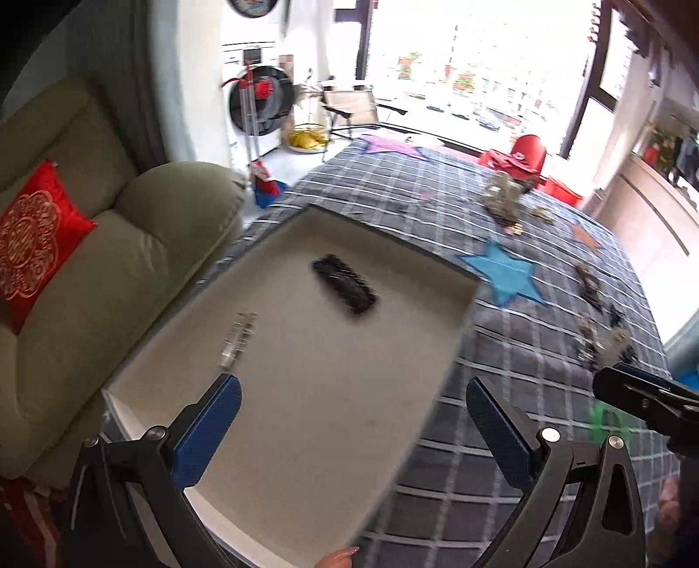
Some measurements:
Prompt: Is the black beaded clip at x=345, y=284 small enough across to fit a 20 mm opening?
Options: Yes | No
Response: No

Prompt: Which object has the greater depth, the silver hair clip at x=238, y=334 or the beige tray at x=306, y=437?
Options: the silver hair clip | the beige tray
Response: the silver hair clip

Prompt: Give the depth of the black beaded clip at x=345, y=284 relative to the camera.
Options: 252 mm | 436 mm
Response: 252 mm

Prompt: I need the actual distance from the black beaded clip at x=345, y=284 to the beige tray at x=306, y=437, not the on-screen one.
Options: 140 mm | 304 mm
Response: 140 mm

